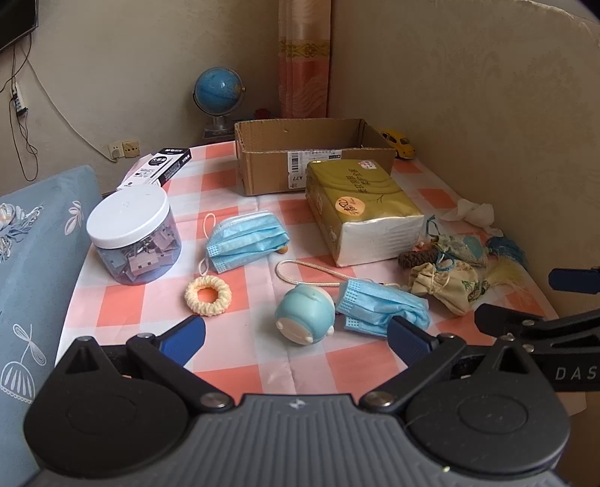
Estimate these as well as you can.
far object the gold tissue pack located at (362, 208) vs the checked tablecloth located at (233, 363) ... the gold tissue pack
range offset the black-and-white pen box located at (159, 167) behind the blue face mask located at (244, 242) ... 0.15 m
depth at the globe located at (219, 90) ... 0.95 m
